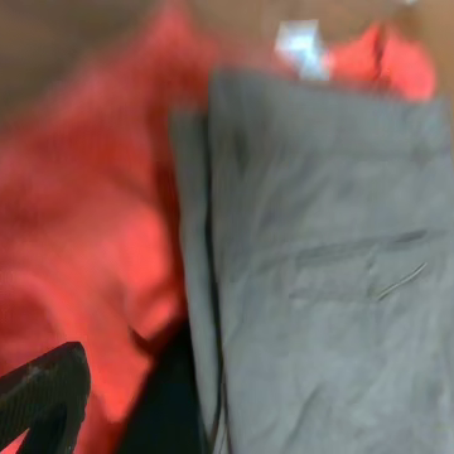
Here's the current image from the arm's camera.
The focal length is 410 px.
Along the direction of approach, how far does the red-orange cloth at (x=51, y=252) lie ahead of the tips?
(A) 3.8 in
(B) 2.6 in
(B) 2.6 in
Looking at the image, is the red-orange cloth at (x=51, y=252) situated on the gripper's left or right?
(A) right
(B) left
(B) left
